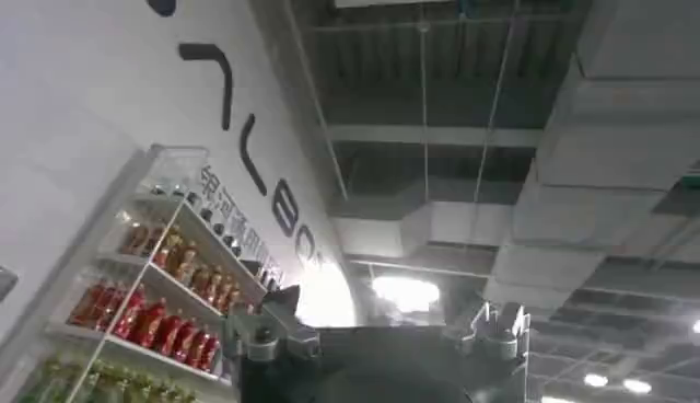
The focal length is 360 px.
Input: From the camera, how far is the surface at (62, 152)? Answer in a sentence.
Output: The depth of the surface at (62, 152) is 1.51 m.
Input: Tell me which of the surface at (342, 228) and the surface at (43, 232) sits nearer to the lens. Answer in a sentence.
Output: From the camera's viewpoint, the closer of the surface at (342, 228) and the surface at (43, 232) is the surface at (43, 232).
Input: how about the surface at (154, 369), is it farther than 3.9 m from the camera
Output: no
Input: The surface at (218, 231) from the surface at (342, 228), distance? Answer in a sentence.
Output: The vector from the surface at (218, 231) to the surface at (342, 228) has a length of 3.30 m.
Input: I need to know which is nearer the camera, the surface at (218, 231) or the surface at (263, 136). Answer in a sentence.
Output: Looking at the surface at (218, 231) and the surface at (263, 136), the camera sits closer to the surface at (218, 231).
